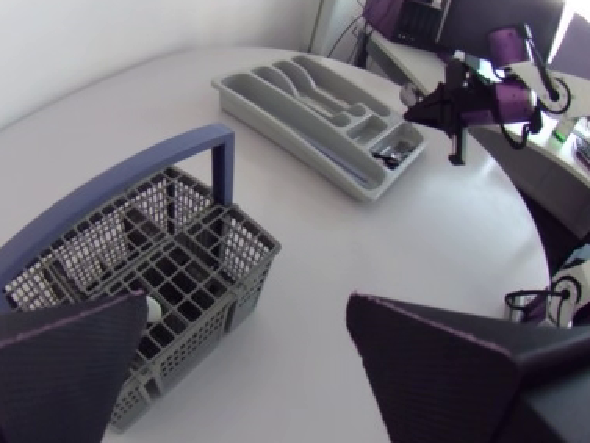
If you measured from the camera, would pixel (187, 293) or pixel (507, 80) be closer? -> pixel (187, 293)
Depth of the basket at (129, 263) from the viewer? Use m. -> 0.258 meters
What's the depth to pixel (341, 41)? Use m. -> 1.431 meters
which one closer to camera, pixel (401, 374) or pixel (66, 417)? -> pixel (66, 417)
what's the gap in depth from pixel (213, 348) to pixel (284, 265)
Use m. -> 0.105 meters
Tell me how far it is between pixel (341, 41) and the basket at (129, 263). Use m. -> 1.481 meters
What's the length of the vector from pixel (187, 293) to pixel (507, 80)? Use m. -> 0.437 meters
